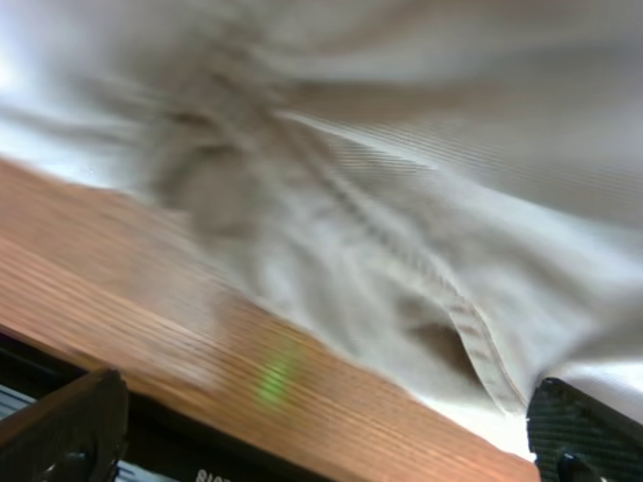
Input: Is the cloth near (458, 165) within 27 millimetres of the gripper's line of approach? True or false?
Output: false
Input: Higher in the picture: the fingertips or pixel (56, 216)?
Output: Pixel (56, 216) is higher in the picture.
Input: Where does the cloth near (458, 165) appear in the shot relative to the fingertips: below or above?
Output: The cloth near (458, 165) appears above the fingertips in the shot.
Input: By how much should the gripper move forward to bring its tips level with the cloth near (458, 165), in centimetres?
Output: It's 1 centimetre.
